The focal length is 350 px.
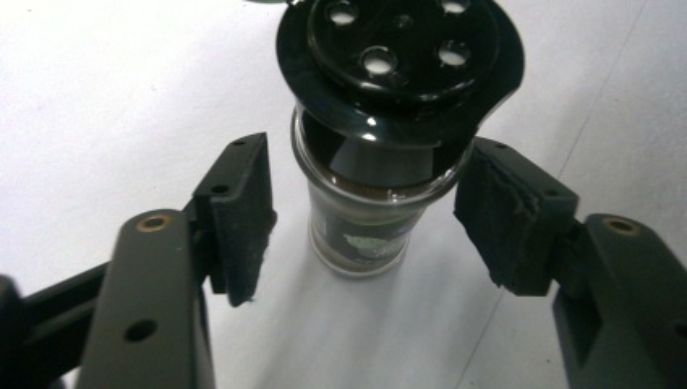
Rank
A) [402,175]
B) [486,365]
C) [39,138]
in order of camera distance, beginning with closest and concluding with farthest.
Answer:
[402,175]
[486,365]
[39,138]

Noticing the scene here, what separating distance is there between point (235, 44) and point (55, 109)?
95 millimetres

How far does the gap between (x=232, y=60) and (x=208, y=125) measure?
43 millimetres

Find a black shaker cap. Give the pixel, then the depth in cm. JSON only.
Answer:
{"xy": [397, 55], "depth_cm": 5.0}

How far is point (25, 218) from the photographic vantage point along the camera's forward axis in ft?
0.49

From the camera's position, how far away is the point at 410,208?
0.231ft

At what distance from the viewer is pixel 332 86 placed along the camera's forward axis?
5.2 centimetres

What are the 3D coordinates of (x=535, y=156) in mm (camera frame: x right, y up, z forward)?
(94, 18, 169)

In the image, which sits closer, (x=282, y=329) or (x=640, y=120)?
(x=282, y=329)

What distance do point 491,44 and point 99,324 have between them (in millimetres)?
63

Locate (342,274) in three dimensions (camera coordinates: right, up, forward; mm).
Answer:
(0, -33, 142)

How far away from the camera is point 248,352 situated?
0.425ft

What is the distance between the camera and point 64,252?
0.468ft

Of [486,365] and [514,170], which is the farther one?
[486,365]

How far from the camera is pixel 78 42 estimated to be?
191mm

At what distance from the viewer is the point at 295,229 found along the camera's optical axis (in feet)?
0.49

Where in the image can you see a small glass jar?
[357, 235]

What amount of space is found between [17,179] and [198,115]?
83mm

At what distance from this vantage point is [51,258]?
5.57 inches
